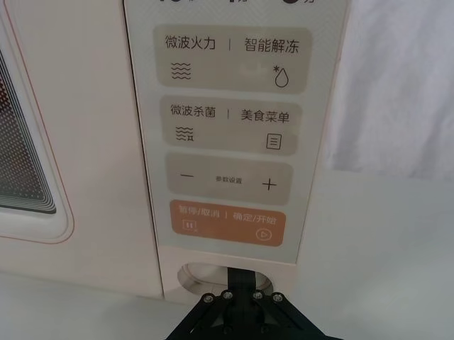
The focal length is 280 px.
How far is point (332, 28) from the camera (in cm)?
9.2
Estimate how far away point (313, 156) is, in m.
0.116
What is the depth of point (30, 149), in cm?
14.8
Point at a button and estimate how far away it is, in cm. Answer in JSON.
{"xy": [260, 182], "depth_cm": 12.7}
